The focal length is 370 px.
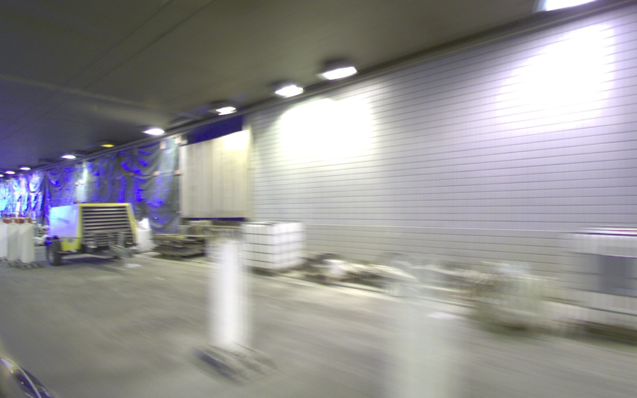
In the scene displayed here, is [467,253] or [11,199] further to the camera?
[11,199]

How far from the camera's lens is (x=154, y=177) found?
48.1 ft

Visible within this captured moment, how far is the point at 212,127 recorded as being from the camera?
13.8m

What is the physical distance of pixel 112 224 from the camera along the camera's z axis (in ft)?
34.3

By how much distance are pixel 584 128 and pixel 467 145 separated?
1728mm

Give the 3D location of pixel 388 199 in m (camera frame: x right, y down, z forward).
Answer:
(1.47, 0.02, 7.70)

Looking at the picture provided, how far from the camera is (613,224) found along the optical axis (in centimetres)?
463

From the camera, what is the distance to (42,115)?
11.7m

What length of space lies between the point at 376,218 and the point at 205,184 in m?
6.68

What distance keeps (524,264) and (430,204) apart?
1.92 meters

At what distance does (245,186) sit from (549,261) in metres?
7.86

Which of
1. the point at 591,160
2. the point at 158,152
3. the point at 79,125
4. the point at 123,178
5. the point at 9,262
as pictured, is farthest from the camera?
the point at 123,178

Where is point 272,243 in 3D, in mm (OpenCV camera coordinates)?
(-1026, 969, 8242)

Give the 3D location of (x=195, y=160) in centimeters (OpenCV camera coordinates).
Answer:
(-418, -126, 1264)

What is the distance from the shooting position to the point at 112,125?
1310cm

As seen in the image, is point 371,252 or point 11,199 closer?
point 371,252

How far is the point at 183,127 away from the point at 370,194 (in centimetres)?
803

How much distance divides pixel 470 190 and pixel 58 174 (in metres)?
24.2

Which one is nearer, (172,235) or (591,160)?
(591,160)

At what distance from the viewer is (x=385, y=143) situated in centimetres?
774

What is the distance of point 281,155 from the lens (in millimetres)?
9886

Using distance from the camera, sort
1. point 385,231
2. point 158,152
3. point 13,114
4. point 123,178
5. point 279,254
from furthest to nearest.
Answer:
point 123,178, point 158,152, point 13,114, point 279,254, point 385,231

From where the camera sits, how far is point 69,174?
68.9 ft
